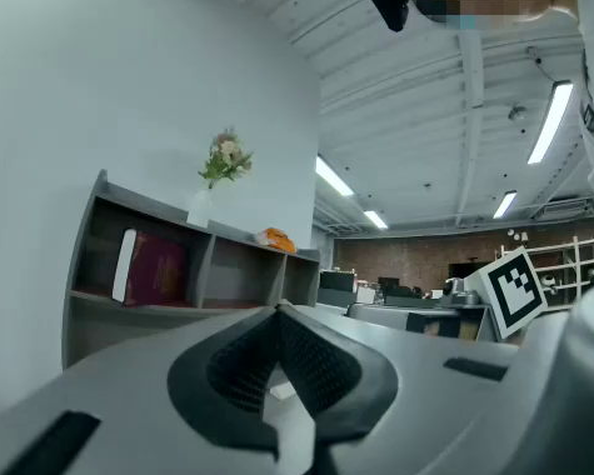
**At what distance from the camera does the book near (159, 270) appear?**
38.4 cm.

**Based on this photo, what's the distance between the book near (159, 270) and the point at (144, 74)?**
66.8 cm.

**Quick one: depth of the point at (278, 281)?**
71.5 cm.

**Which is farther away in this picture, the point at (189, 228) or the point at (349, 138)?**
The point at (349, 138).

**What depth would a depth sensor at the camera report for the point at (345, 135)?**
217.5 cm.

**Depth of the point at (298, 115) from the viewer?**
107.0 cm.

